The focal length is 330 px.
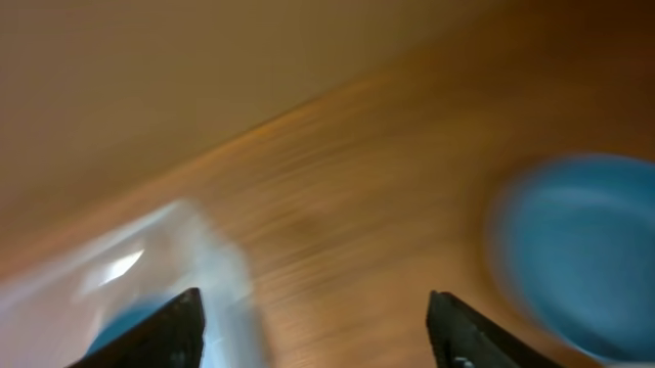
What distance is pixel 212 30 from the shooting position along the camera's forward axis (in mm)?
380

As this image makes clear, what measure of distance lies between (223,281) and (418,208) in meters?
0.272

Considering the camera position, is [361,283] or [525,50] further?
[525,50]

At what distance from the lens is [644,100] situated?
0.397m

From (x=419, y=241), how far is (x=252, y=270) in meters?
0.218

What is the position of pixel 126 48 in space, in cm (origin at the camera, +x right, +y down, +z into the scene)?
(-21.9, -14.9, 36.3)

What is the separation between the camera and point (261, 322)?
409 mm

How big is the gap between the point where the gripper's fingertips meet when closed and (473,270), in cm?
33.1

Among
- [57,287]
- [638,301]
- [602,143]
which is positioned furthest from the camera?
[57,287]

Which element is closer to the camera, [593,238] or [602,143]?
[593,238]

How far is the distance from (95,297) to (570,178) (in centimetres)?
65.3

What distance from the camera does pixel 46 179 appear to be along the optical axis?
0.489m

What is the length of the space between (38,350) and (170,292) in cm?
21.9

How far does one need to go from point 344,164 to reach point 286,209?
4.03 inches

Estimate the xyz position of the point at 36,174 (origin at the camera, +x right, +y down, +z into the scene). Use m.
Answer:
(-0.418, -0.013, 0.477)

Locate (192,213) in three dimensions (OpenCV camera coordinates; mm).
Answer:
(-197, 45, 497)

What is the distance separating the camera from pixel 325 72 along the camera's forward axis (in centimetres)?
49.1

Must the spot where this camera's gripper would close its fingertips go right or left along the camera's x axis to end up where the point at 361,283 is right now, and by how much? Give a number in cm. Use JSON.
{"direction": "right", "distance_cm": 4.5}

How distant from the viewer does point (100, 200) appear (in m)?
0.550

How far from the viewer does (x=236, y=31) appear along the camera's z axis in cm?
39.1

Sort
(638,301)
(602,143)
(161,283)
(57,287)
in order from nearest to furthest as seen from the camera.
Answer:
1. (638,301)
2. (602,143)
3. (161,283)
4. (57,287)

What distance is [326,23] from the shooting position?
0.422 meters

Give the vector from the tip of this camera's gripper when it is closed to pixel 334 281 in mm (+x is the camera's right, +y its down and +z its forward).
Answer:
(12, 86, 312)

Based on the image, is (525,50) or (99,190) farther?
(99,190)

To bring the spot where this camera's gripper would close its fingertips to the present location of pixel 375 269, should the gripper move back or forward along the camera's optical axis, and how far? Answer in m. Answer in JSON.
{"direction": "forward", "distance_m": 0.306}

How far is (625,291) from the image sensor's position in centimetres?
33.1

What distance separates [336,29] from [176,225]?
0.361 meters
